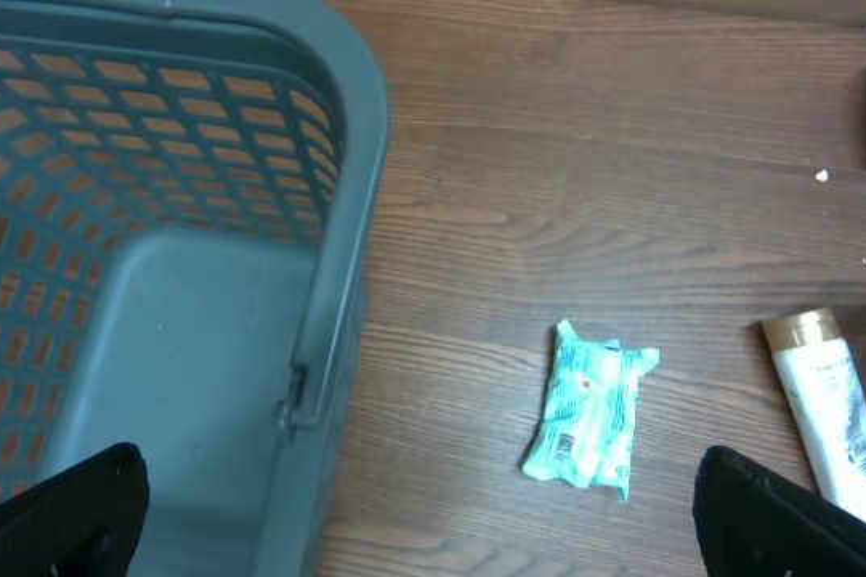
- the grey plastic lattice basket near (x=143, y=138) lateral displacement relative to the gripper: 167 millimetres to the left
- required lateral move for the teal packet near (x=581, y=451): Right
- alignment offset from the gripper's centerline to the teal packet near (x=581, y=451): 128 millimetres to the right, 214 millimetres down
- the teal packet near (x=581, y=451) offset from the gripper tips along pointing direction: 233 millimetres
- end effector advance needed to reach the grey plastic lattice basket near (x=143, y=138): 257 millimetres
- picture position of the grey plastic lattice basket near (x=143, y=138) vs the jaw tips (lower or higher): Higher
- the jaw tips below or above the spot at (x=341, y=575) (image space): Above
